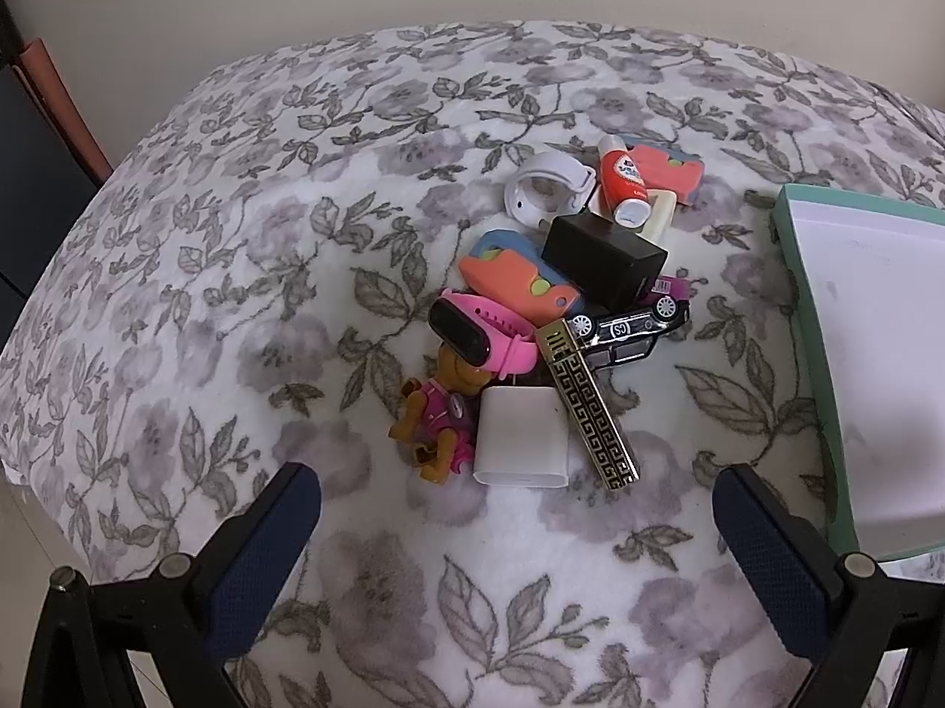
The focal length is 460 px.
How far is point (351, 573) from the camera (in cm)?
19.9
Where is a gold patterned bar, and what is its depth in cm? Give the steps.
Location: (589, 409)
Edges: (547, 325), (625, 486)
Apparent size = sqrt((625 - 547)^2 + (486 - 325)^2) = 179 px
Actual size ≈ 8.0 cm
Distance = focal length * actual size / apparent size = 460 * 8.0 / 179 = 20.6 cm
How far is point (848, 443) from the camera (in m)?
0.197
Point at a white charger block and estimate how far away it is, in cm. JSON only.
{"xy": [517, 436], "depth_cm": 20.2}
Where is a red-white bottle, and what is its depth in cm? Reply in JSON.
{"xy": [623, 180], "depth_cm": 24.8}
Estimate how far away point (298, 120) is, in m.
0.424
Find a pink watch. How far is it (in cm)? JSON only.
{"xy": [483, 338], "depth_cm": 19.5}
